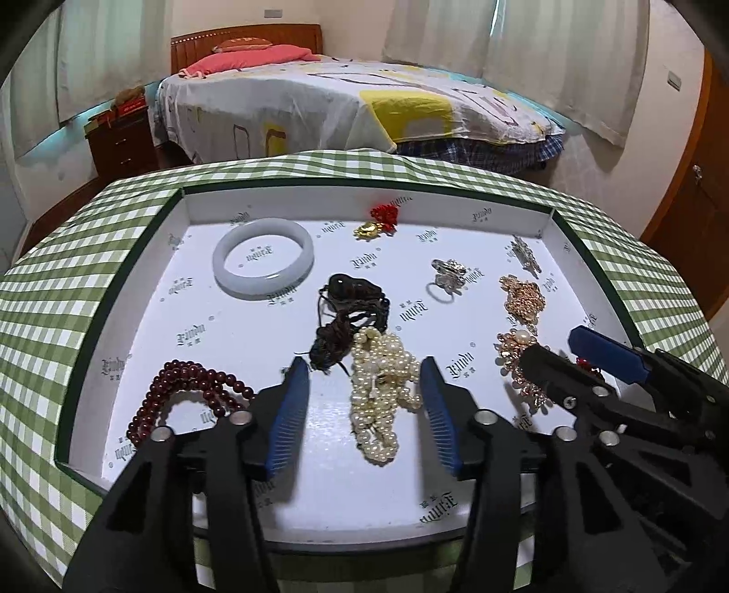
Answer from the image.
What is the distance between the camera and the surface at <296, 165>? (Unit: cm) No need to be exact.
About 28cm.

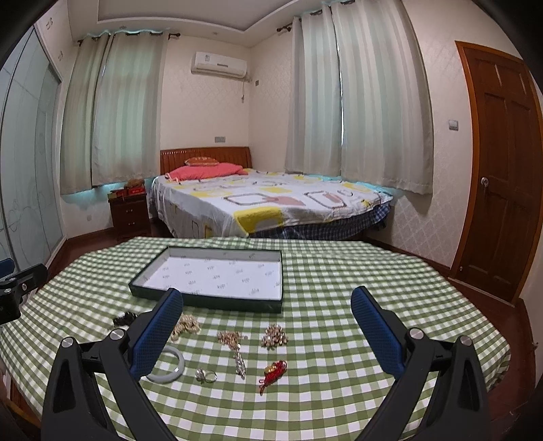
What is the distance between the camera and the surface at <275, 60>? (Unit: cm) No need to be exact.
About 215cm.

